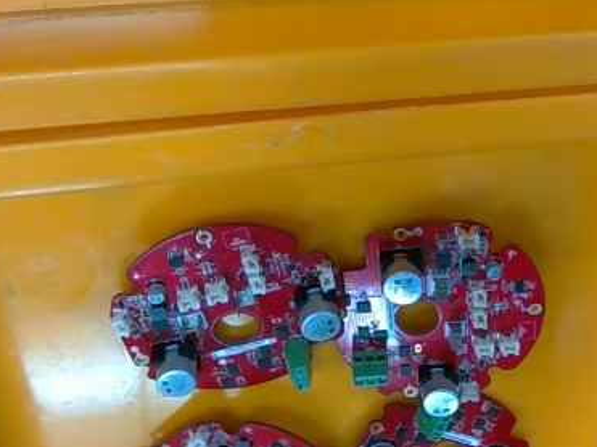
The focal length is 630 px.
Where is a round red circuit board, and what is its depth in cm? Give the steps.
Position in the image: (198, 288)
Opposite edges: (111, 306), (341, 306)
Span in pixels = 341 - 111 = 230 px
Actual span: about 9.0 cm
Distance from the camera = focal length * actual span / span in pixels = 630 * 9.0 / 230 = 24.7 cm
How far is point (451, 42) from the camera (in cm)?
16.6
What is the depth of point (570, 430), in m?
0.325
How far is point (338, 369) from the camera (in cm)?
28.6
